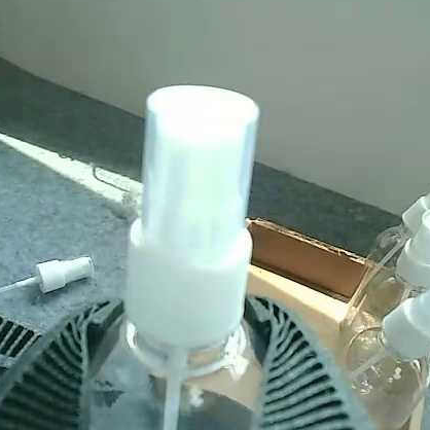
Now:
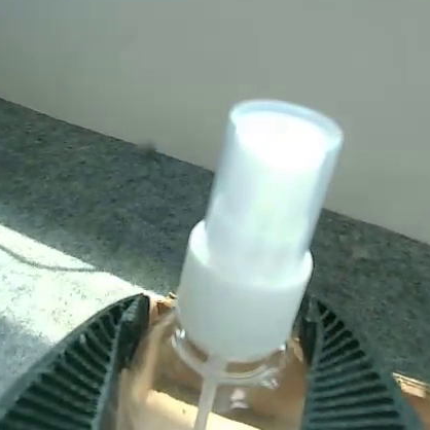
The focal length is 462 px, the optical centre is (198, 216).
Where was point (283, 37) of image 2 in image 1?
[322, 96]
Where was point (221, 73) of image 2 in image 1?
[286, 113]
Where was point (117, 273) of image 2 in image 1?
hidden
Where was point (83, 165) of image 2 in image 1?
hidden
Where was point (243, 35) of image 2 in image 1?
[300, 93]
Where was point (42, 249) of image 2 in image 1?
hidden
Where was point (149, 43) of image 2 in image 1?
[245, 93]
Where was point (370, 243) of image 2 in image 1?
[368, 215]
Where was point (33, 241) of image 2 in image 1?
hidden
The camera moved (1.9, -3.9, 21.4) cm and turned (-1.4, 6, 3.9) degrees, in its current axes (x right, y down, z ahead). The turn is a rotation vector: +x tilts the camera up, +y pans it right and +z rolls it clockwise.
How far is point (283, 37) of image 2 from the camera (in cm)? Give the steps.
Same point in image 1: (322, 96)
Lens distortion: small
With the camera's turn undone = (322, 96) rotated by (1.4, -6, -3.9) degrees = (263, 80)
Disparity in y = 80 - 37 = 43 px
Pixels from centre = 80 - 216 = -136 px
Depth = (focal length · move down - pixels from centre · move ahead) / disparity = (462 · (-3.9) - (-136) · 21.4) / 43 = (-1801.8 - (-2910.4)) / 43 = 1108.6 / 43 = 25.8 cm
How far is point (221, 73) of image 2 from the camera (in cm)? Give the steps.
Same point in image 1: (286, 113)
Lens distortion: small
With the camera's turn undone = (286, 113) rotated by (1.4, -6, -3.9) degrees = (230, 98)
Disparity in y = 98 - 73 = 25 px
Pixels from centre = 98 - 216 = -118 px
Depth = (focal length · move down - pixels from centre · move ahead) / disparity = (462 · (-3.9) - (-118) · 21.4) / 25 = (-1801.8 - (-2525.2)) / 25 = 723.4 / 25 = 28.9 cm
